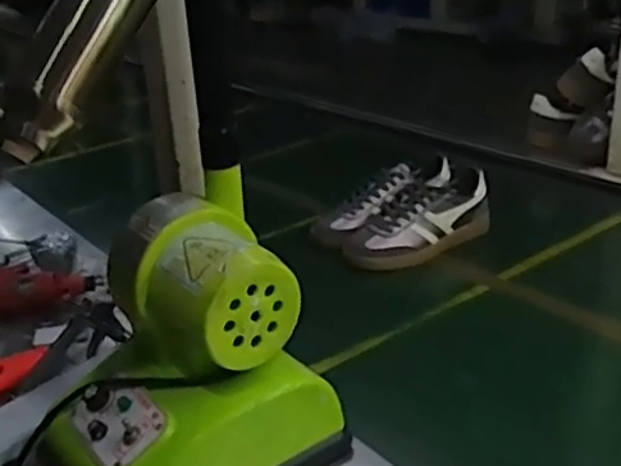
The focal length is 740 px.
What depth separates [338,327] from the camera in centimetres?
114.4

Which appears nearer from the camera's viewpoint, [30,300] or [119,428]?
[119,428]

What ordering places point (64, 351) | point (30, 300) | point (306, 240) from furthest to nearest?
point (306, 240) > point (30, 300) > point (64, 351)

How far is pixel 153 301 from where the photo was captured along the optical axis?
62.3cm

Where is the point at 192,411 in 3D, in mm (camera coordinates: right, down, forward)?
(-98, 147, 613)

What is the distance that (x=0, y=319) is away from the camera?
915 millimetres

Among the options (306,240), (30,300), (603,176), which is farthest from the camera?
(603,176)

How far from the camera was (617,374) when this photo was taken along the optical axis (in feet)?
4.89

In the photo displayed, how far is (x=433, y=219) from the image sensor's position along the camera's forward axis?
1104 mm

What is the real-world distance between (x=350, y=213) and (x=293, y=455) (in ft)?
1.78

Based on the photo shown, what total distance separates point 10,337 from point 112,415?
0.34 meters

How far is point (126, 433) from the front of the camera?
605 mm

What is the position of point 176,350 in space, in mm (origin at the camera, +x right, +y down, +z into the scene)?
(-118, 102, 649)

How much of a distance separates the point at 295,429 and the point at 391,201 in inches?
21.47

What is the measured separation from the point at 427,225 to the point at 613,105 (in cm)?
42.7

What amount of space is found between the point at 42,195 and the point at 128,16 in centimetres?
99.1

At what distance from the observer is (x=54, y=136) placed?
515mm

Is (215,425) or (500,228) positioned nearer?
(215,425)

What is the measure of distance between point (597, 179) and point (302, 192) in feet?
1.95

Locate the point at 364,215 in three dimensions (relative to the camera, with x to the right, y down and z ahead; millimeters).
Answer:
(80, -27, 1134)

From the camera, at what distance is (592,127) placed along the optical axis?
132.2cm

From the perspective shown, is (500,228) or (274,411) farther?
(500,228)

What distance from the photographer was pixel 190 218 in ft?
2.11
